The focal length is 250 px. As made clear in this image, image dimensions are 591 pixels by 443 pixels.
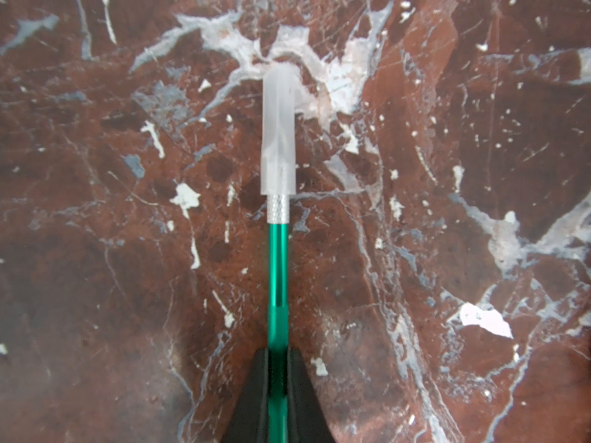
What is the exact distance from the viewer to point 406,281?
0.106 m

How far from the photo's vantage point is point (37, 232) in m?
0.081

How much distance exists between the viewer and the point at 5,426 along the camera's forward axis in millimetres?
82

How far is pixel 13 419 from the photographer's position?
83mm

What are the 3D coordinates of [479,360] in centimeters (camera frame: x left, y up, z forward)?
(-7.9, -5.6, 11.4)

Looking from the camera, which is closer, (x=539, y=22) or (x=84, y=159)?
(x=84, y=159)

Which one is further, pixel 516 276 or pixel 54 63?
pixel 516 276

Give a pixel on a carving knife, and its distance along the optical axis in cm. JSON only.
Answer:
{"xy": [277, 287], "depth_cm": 9.0}

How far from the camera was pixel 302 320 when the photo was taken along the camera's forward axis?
0.325 feet

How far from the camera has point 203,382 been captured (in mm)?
93

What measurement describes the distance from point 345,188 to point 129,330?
0.315 feet

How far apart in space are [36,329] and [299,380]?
3.74 inches

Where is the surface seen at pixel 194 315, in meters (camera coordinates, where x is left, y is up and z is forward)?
(0.039, -0.033, 0.091)

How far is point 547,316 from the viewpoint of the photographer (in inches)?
4.66

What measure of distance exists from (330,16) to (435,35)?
0.043m

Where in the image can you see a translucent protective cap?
(279, 130)

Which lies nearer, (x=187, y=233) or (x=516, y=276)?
(x=187, y=233)

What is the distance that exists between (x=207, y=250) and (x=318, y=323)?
51 millimetres

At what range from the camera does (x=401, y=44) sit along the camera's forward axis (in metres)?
0.100
